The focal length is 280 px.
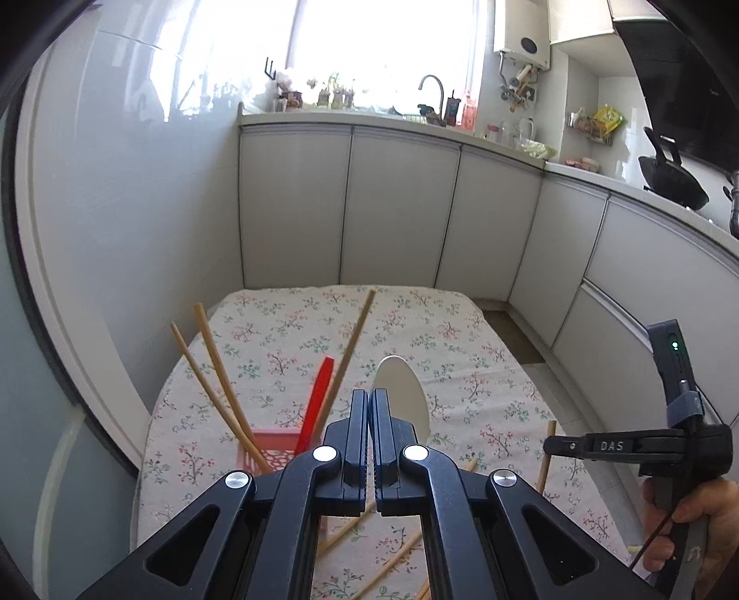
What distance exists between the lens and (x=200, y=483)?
24.9 centimetres

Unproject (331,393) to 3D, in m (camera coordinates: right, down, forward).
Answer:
(-0.030, 0.052, 0.211)

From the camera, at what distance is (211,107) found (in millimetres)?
517

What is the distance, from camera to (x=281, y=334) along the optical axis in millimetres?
505

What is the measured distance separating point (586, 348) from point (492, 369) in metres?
0.60

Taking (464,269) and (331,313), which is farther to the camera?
(464,269)

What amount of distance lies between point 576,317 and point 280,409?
996mm

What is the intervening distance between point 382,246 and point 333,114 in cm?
54.2

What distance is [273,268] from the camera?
108.3 cm

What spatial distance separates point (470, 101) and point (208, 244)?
1.59 meters

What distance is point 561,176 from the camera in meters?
0.83

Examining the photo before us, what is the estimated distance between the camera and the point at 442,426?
1.230 feet

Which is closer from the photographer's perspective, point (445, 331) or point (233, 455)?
point (233, 455)

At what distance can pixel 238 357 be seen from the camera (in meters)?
0.44

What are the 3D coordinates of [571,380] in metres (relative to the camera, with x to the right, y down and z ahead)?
(0.765, 0.216, 0.879)

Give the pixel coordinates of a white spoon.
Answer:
(403,393)

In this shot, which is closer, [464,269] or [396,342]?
[396,342]

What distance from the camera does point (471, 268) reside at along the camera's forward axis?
1174 millimetres
